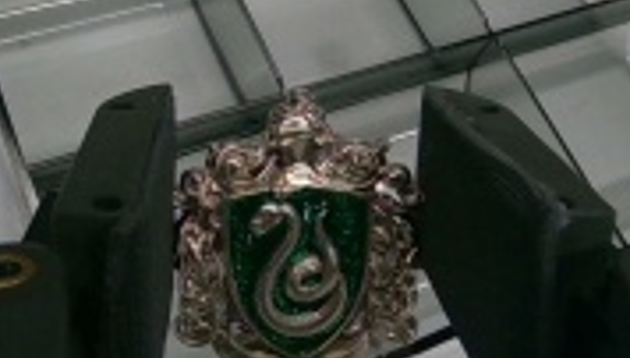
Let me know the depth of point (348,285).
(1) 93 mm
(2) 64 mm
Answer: 1
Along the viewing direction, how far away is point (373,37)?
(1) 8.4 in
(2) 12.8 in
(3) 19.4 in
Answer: 1
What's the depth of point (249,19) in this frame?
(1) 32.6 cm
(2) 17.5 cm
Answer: 2
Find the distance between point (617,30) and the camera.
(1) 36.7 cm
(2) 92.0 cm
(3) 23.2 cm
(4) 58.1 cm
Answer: 3
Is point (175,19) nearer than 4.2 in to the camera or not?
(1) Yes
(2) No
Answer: 2
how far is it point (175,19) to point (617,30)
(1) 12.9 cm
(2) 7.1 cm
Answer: 1
